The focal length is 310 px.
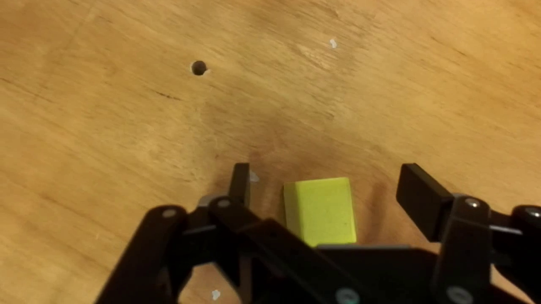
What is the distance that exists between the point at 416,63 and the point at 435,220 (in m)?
0.14

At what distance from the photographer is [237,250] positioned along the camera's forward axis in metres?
0.10

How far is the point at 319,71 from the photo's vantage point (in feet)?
0.72

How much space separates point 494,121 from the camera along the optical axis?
219 millimetres

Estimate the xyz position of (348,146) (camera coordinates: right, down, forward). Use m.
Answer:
(0.053, -0.005, 0.216)

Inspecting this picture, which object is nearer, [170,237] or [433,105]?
[170,237]

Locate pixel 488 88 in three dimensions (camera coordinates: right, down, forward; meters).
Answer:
(0.155, -0.046, 0.222)

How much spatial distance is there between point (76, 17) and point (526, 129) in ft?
1.07

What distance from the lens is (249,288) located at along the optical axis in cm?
10.1

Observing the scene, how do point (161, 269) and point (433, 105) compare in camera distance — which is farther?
point (433, 105)

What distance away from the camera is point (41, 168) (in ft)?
0.68

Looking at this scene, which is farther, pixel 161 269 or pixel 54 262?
pixel 54 262

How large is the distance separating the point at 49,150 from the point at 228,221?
17.3 cm

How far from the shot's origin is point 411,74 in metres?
0.22

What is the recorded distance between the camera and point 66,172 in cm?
21.3

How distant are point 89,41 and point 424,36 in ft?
0.79

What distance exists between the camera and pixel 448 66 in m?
0.22

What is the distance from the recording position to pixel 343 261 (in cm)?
8.9

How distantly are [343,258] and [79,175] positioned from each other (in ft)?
0.64

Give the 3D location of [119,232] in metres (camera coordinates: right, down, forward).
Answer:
(-0.102, 0.053, 0.208)

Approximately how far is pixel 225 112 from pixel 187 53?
49 mm
